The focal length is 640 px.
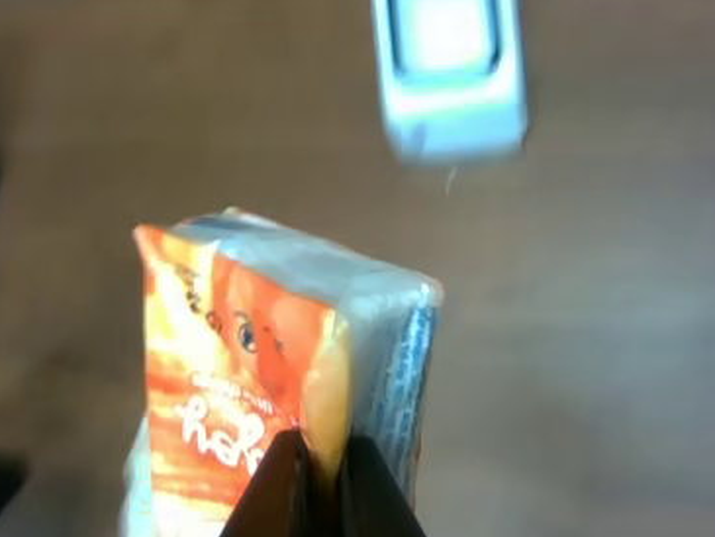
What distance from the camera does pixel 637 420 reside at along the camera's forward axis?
1.270 feet

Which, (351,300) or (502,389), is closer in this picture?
(351,300)

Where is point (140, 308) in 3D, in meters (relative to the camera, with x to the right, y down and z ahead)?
(-0.180, 0.033, 0.523)

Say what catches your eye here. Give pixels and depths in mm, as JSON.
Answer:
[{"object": "orange pack", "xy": [271, 383], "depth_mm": 101}]

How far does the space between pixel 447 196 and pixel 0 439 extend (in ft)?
1.41

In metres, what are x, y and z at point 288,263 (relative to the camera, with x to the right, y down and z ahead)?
(-0.012, -0.001, 0.106)

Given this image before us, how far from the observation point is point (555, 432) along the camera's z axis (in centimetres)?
40.1

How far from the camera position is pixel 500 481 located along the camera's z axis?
40.5 cm

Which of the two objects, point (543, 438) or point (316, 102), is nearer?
point (543, 438)

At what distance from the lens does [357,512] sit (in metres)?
0.07

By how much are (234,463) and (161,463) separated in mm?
21

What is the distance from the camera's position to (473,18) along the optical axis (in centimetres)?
39.5

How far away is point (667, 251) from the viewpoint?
0.40m

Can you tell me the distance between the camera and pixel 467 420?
1.375 feet

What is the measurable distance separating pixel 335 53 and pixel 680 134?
26.4cm

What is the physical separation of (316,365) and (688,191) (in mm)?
385

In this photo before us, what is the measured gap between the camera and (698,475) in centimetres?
37.2

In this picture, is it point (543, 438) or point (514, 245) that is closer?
point (543, 438)
